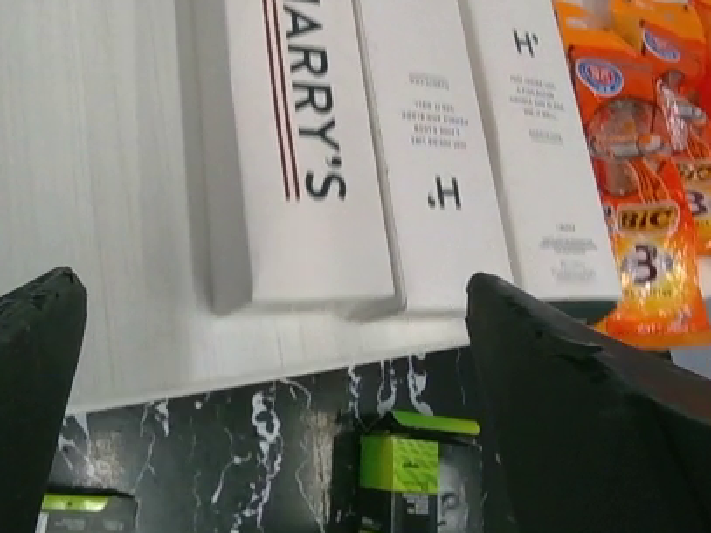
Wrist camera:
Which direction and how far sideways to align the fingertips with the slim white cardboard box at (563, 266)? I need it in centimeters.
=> right: 11.4
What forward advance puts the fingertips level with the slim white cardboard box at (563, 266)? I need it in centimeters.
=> 7.8
